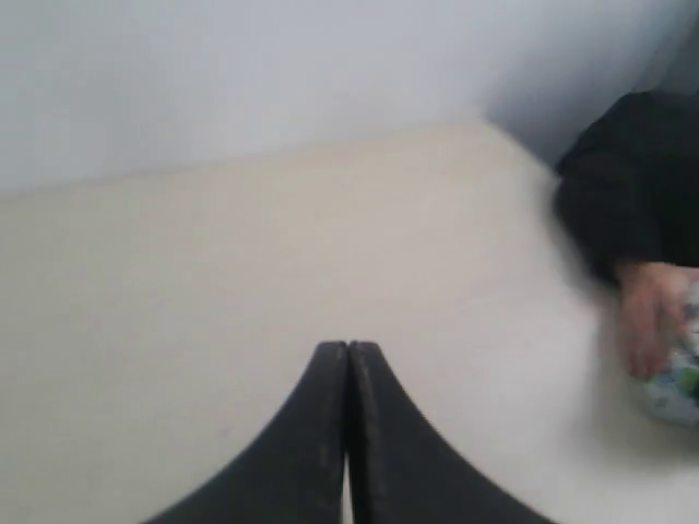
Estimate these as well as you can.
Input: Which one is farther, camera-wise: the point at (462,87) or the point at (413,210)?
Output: The point at (462,87).
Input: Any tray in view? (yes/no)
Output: No.
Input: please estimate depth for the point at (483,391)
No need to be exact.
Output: About 59 cm.
